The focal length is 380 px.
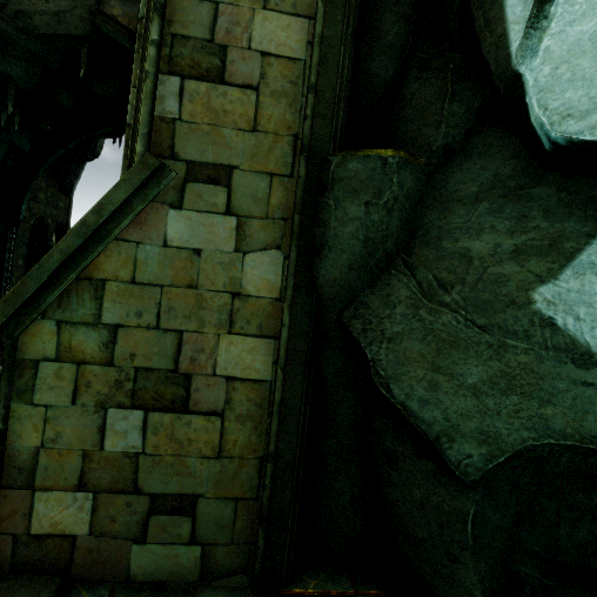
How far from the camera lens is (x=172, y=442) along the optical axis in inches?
146

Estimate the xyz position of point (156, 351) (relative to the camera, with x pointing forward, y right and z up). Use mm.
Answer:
(3629, -1401, -515)

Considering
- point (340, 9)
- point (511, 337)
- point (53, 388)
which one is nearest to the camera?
point (511, 337)

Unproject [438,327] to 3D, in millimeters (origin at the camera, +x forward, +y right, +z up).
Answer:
(3345, 1187, -234)

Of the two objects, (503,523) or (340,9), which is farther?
(340,9)

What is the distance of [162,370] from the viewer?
3651 mm

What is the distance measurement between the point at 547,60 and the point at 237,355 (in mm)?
3626

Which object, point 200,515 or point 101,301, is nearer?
point 101,301

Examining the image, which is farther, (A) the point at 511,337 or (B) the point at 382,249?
(B) the point at 382,249

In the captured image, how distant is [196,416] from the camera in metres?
3.74

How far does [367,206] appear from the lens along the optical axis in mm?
3606

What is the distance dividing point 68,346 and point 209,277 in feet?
4.86

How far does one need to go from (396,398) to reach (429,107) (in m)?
2.99

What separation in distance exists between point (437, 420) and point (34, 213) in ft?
98.5

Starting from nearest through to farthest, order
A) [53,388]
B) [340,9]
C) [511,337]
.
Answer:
[511,337], [53,388], [340,9]

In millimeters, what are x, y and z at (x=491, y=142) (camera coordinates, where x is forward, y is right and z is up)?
(3693, 1848, 1515)

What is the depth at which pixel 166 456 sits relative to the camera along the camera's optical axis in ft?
12.2

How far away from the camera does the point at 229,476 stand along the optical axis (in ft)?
12.6

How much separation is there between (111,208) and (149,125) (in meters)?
0.89

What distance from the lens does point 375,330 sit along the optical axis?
3.51 m

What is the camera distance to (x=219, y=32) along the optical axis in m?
3.54

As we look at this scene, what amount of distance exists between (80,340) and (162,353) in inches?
30.8

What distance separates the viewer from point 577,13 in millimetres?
2844
